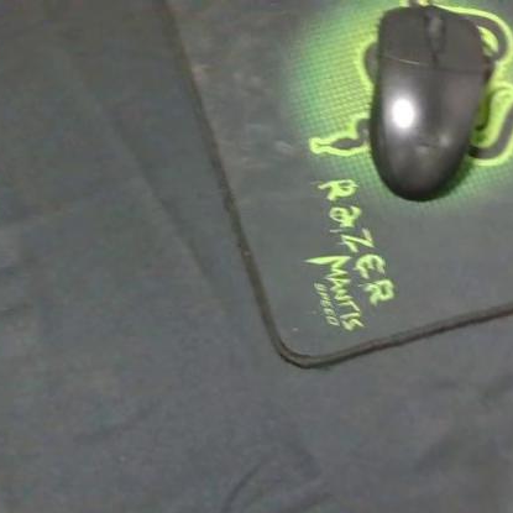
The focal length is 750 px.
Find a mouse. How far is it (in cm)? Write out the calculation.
Location: (434, 67)
Endpoints: (373, 98), (477, 108)
Apparent size = √((477 - 373)² + (108 - 98)²) = 104 px
Actual size ≈ 5.2 cm
Distance = focal length × actual size / apparent size = 750 × 5.2 / 104 = 37.5 cm
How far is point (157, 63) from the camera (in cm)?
42.2
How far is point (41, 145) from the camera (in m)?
0.404
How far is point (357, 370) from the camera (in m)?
0.370
